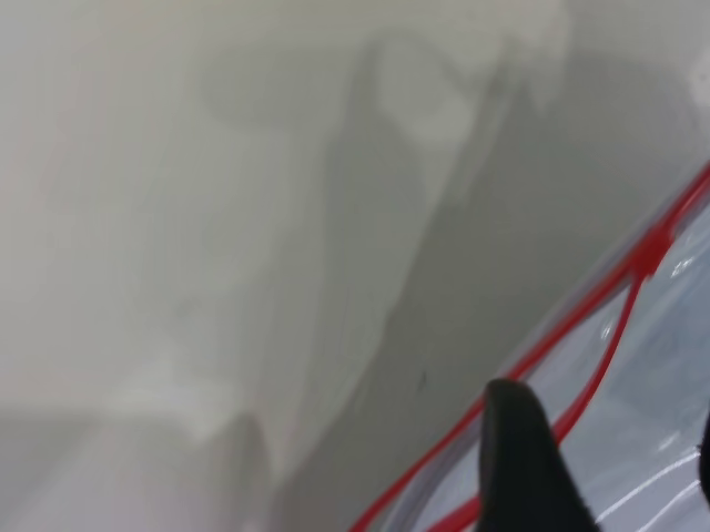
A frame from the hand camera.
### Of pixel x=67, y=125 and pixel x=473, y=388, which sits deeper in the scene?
pixel x=473, y=388

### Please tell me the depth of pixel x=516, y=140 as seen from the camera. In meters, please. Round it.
0.28

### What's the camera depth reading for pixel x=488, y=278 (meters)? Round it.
0.27

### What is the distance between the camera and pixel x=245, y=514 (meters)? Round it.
0.21

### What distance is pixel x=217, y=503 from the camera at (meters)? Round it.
0.21

